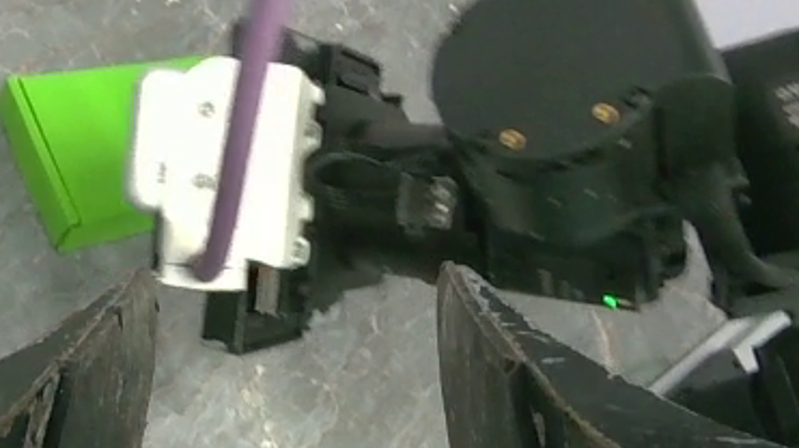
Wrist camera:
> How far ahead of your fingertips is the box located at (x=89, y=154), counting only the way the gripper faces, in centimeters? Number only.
18.6
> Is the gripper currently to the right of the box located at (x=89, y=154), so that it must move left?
Yes
